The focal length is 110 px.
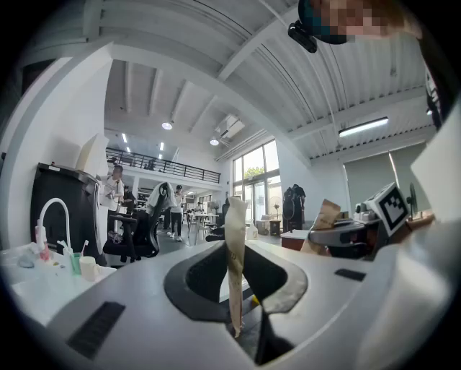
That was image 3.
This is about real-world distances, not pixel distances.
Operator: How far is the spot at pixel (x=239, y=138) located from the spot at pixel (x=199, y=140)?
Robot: 2.88 m
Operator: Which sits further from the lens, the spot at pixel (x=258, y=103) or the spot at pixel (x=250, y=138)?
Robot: The spot at pixel (x=250, y=138)
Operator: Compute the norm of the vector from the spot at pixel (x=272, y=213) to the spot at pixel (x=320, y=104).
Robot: 4.16 m
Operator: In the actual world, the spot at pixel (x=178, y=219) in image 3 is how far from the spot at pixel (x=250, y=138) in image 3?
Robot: 5.04 m
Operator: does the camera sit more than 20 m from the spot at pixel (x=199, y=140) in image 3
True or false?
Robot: False
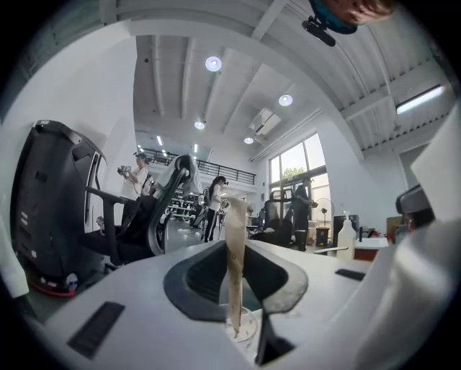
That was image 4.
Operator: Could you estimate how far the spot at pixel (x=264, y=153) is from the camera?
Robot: 6.08 m
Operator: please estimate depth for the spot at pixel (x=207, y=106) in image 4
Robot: 4.94 m
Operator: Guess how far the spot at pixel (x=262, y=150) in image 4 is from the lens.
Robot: 5.98 m
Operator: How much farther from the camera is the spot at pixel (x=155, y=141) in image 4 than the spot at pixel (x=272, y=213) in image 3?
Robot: 1.62 m
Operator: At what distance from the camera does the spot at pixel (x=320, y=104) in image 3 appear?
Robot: 1.38 m
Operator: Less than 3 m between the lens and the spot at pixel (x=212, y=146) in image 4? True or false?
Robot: False
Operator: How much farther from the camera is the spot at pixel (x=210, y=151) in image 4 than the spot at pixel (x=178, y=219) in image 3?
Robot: 3.63 m
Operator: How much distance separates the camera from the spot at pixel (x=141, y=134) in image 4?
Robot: 5.45 m
